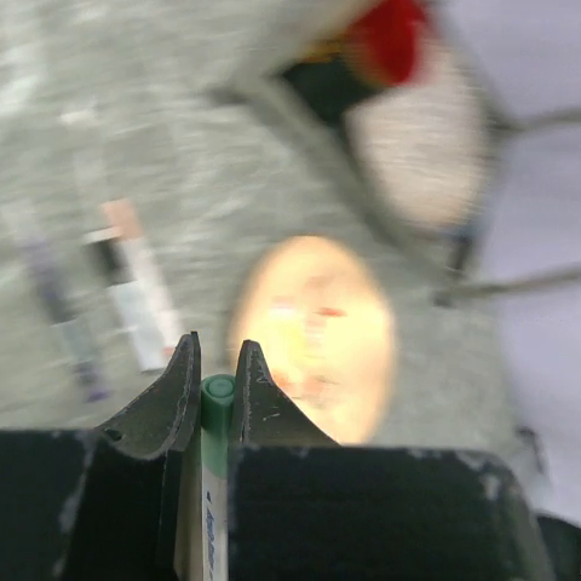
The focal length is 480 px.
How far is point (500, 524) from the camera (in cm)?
3.0
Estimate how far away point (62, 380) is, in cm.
31.2
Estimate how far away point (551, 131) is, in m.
0.68
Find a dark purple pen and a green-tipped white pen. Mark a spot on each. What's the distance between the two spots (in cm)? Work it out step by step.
Dark purple pen: at (29, 239), depth ~ 31.2 cm
Green-tipped white pen: at (218, 387), depth ~ 10.6 cm
Gap in the image plane ~ 14.9 cm
Depth gap = 31.2 - 10.6 = 20.6 cm
Straight-line distance = sqrt(gap in the image plane**2 + depth gap**2) = sqrt(14.9**2 + 20.6**2) = 25.4 cm
